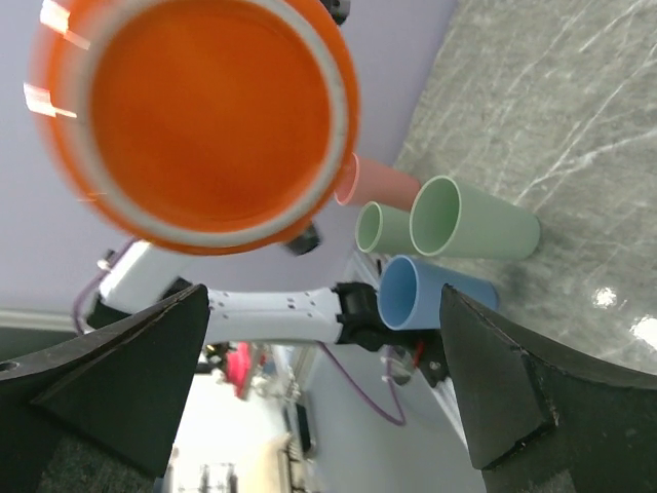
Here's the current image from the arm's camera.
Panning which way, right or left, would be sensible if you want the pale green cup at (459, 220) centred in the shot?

Right

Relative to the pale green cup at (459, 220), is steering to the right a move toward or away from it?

Toward

